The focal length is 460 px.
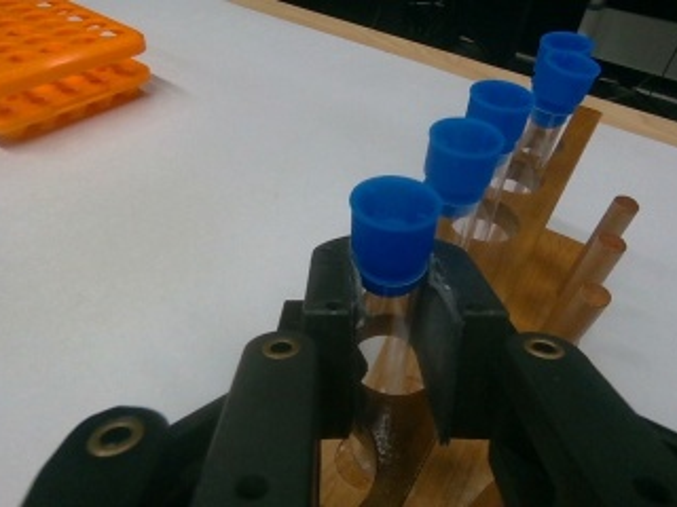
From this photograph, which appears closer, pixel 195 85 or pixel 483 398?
pixel 483 398

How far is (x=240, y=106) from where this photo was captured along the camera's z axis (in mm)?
364

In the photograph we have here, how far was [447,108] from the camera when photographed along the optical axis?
1.232 feet

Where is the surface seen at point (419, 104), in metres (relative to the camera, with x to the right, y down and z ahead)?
(0.067, -0.123, 0.379)

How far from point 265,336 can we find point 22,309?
0.643ft

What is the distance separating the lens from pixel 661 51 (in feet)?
4.575

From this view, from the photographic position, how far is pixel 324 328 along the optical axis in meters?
0.076

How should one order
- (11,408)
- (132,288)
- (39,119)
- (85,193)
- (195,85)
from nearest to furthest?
1. (11,408)
2. (132,288)
3. (85,193)
4. (39,119)
5. (195,85)

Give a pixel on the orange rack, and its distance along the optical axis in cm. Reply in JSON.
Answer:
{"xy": [9, 53], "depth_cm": 30.4}

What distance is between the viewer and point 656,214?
11.35 inches

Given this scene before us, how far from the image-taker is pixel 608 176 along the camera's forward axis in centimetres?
31.6

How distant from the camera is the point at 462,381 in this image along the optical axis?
7.7 centimetres

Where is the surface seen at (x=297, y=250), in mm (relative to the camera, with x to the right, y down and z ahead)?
(-22, -2, 250)

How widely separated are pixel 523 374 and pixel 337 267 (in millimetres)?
40

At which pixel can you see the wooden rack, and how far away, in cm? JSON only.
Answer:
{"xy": [546, 263], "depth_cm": 23.0}

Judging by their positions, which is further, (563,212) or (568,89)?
(563,212)

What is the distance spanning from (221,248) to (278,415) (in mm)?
201

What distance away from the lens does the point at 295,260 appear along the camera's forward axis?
0.245 m

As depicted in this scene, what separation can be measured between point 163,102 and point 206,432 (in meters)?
0.352
